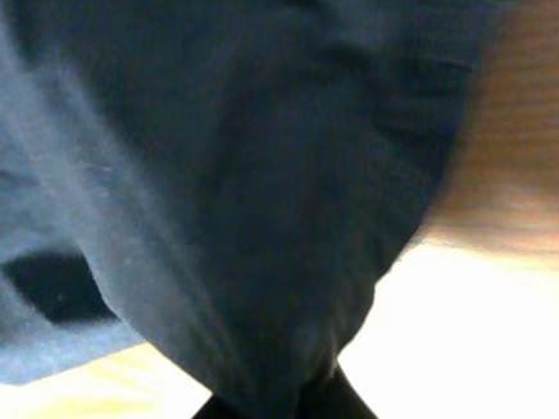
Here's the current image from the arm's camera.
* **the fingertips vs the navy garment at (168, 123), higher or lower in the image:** Lower
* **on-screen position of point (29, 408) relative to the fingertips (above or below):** Below
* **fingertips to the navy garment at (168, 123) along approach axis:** 2.0 inches
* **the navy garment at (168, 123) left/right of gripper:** Left
